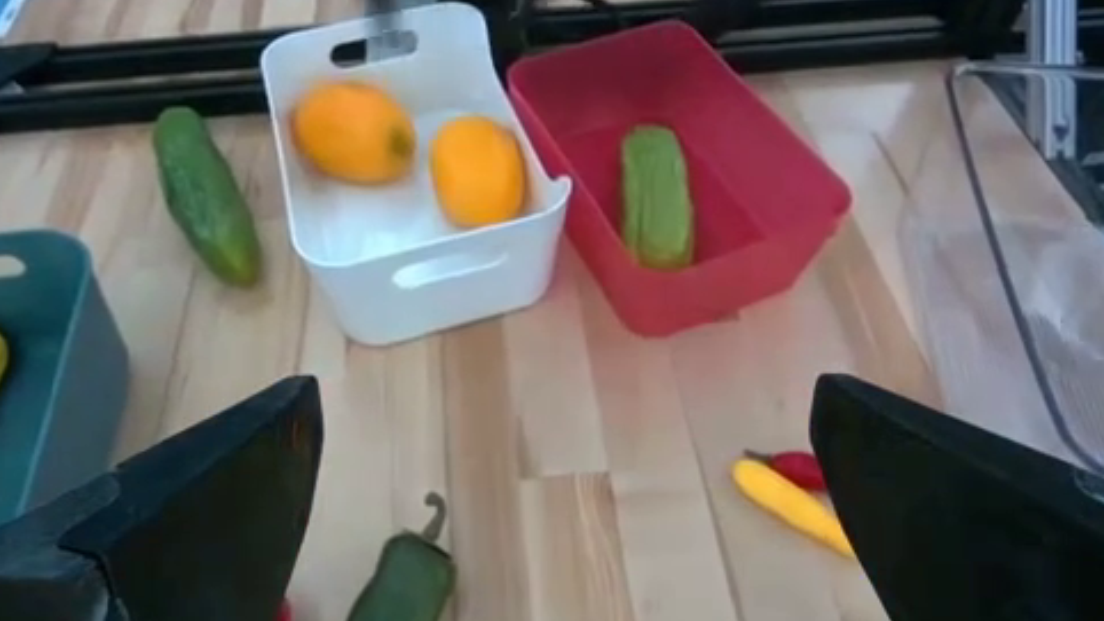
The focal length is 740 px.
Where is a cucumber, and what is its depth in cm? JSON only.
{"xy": [202, 193], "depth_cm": 43.8}
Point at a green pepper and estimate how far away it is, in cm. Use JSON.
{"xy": [388, 610], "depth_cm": 29.6}
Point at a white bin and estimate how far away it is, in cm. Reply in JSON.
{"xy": [413, 186], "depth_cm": 47.6}
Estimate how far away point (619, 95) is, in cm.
49.6
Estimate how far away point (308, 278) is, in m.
0.442
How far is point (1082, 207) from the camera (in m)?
0.456
